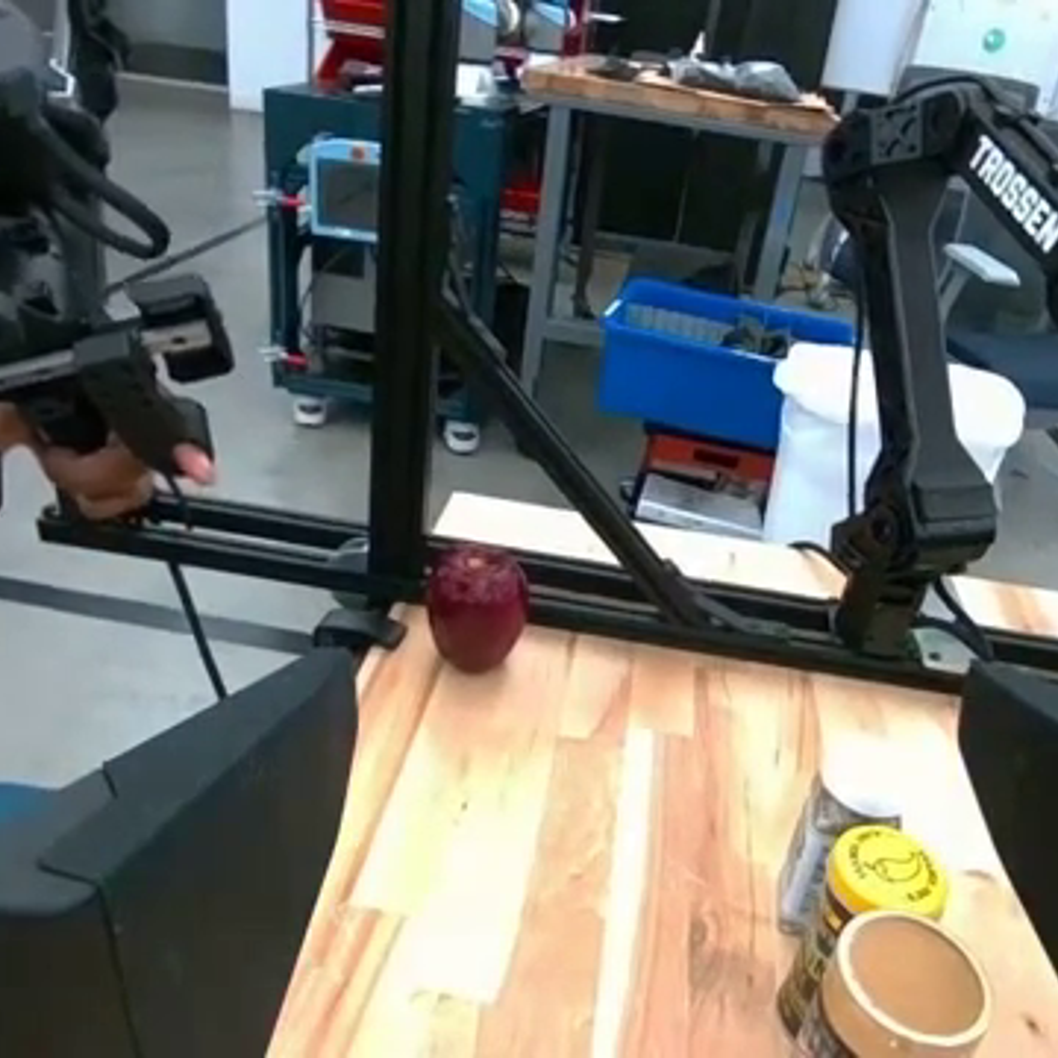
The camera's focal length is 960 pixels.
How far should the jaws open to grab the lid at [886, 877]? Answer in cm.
~4.9 centimeters.
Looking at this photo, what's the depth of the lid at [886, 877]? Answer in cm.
~40.1 centimeters.
